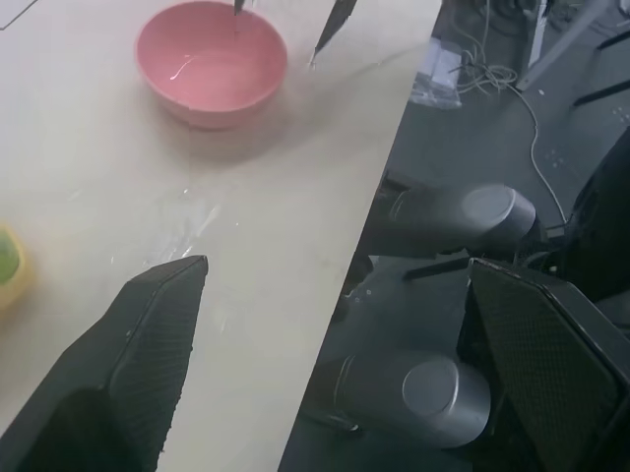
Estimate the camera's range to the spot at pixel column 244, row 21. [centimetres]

About 38 centimetres.

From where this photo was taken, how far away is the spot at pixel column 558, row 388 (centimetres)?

About 7 centimetres.

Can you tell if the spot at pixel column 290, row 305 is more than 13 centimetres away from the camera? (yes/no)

Yes.

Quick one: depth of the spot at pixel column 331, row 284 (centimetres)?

About 33 centimetres.

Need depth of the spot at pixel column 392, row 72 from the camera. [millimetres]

About 432 millimetres.

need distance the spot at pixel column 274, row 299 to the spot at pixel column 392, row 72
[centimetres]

About 29 centimetres.

